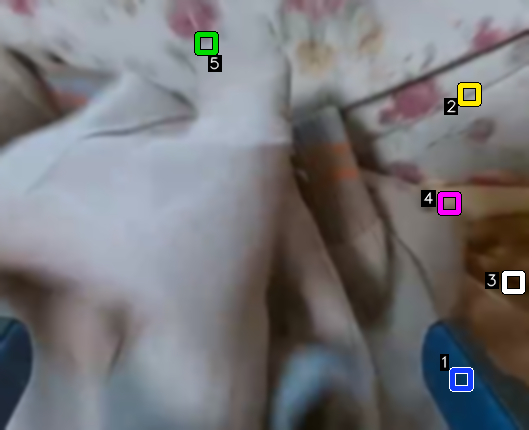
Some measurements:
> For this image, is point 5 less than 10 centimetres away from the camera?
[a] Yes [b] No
b
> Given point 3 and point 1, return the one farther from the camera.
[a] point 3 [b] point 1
a
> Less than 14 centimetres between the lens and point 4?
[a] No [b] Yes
a
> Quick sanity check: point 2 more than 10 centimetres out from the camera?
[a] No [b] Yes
b
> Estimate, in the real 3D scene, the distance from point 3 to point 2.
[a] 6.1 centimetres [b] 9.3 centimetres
b
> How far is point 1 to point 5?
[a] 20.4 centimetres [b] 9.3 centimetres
a
